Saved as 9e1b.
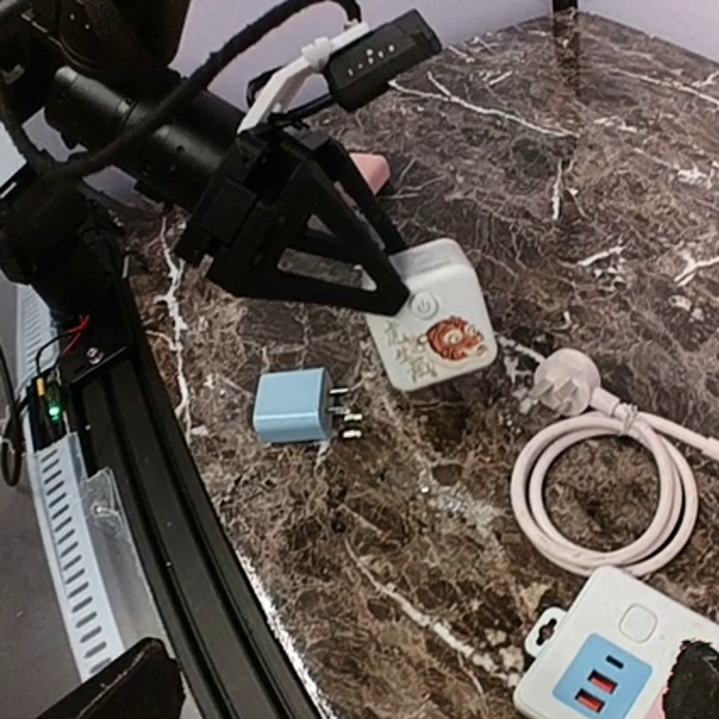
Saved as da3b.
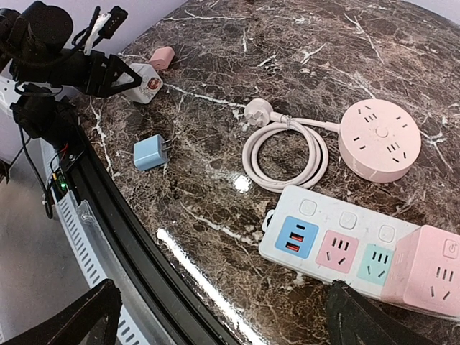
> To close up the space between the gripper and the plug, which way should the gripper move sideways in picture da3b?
Left.
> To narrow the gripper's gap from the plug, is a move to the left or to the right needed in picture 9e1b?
Right.
